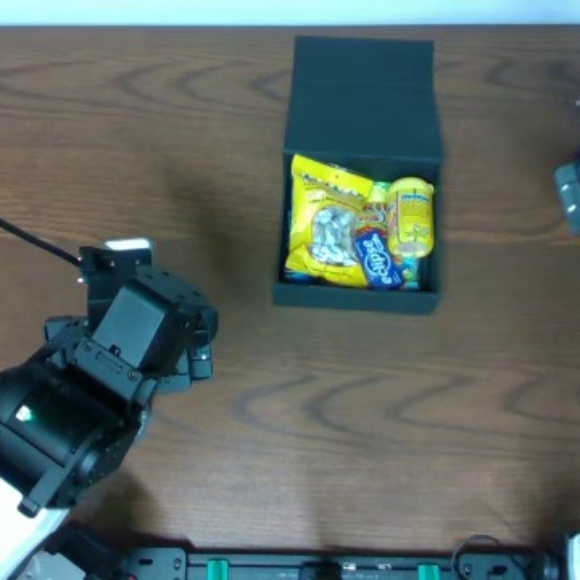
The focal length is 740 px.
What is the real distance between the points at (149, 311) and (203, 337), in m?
0.16
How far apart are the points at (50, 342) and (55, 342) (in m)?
0.004
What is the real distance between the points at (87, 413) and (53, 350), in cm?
19.8
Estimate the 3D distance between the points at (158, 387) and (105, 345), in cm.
14.5
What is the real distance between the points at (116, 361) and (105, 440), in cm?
5.6
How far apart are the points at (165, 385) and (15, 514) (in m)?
0.21
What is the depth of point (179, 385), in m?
0.62
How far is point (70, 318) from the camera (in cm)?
61.5
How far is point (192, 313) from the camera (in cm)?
49.6
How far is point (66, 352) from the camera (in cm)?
60.4
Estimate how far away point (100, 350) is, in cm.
48.3
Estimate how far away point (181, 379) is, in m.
0.62
